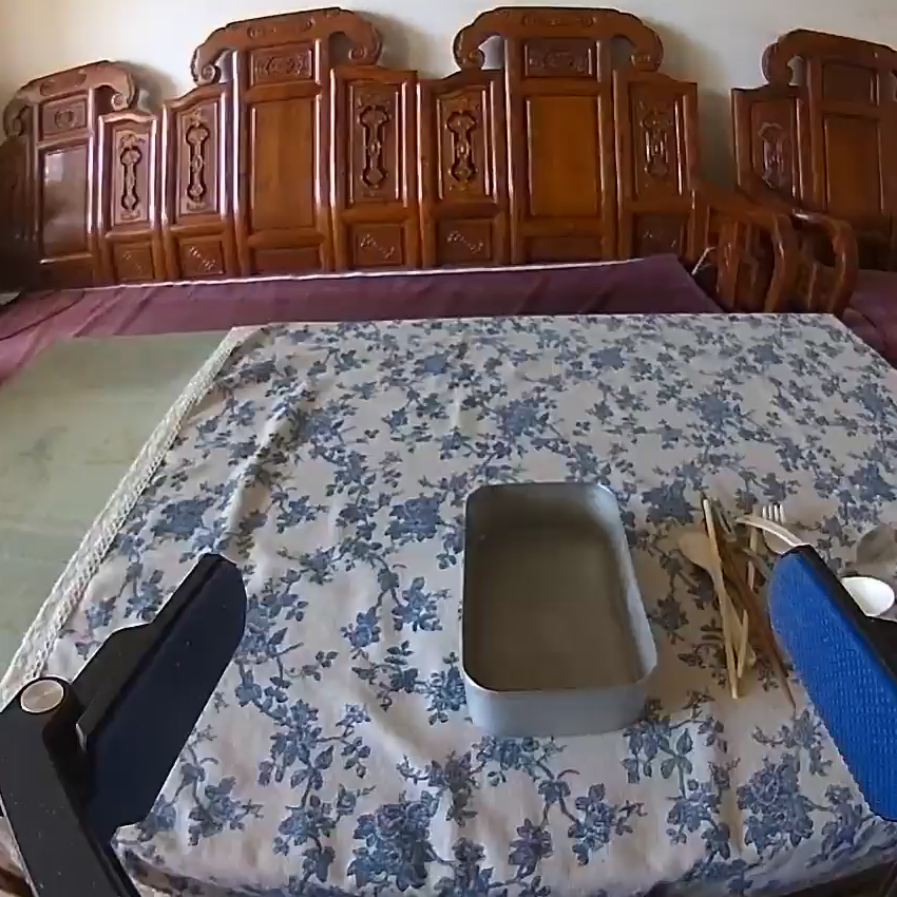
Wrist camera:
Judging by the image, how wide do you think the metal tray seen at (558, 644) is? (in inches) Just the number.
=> 5.4
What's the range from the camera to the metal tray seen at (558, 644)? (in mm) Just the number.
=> 447
